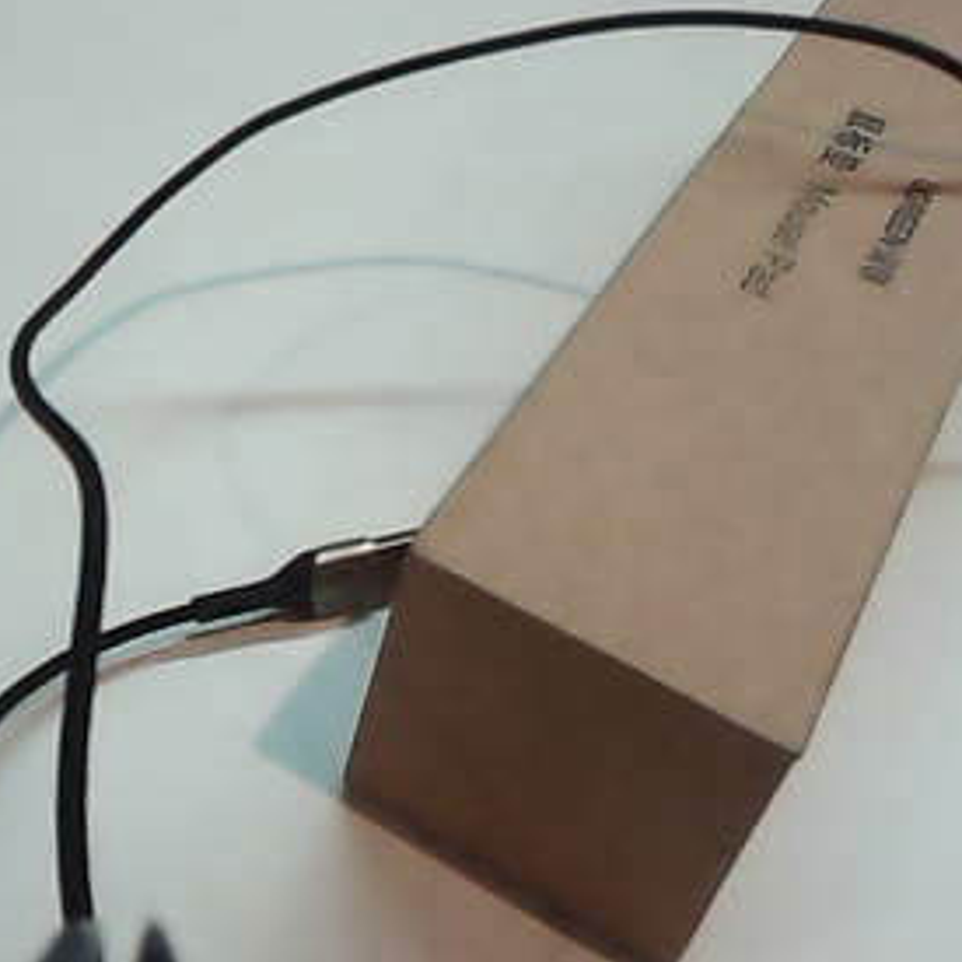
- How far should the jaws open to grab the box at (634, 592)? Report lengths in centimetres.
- approx. 6.4 cm
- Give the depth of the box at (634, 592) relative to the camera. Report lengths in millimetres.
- approx. 252 mm
